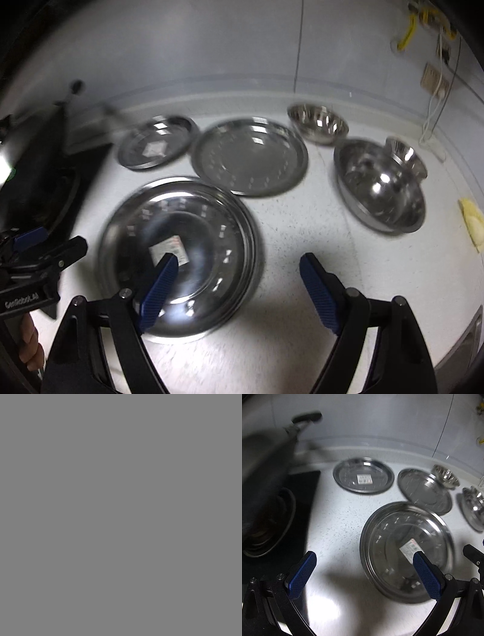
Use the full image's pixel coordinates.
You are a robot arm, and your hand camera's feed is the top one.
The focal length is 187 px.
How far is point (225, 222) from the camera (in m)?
0.222
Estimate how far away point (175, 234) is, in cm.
22.0
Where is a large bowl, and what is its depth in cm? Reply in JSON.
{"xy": [381, 188], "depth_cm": 25.5}
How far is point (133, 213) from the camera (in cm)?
22.7
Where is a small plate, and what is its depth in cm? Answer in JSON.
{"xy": [156, 145], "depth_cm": 32.4}
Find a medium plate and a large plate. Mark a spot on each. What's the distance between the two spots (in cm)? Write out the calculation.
Medium plate: at (251, 157), depth ≈ 29.3 cm
Large plate: at (193, 230), depth ≈ 22.2 cm
Gap across the image ≈ 13.0 cm
Depth gap = 29.3 - 22.2 = 7.1 cm
Straight-line distance = sqrt(gap across the image^2 + depth gap^2) = sqrt(13.0^2 + 7.1^2) = 14.8 cm
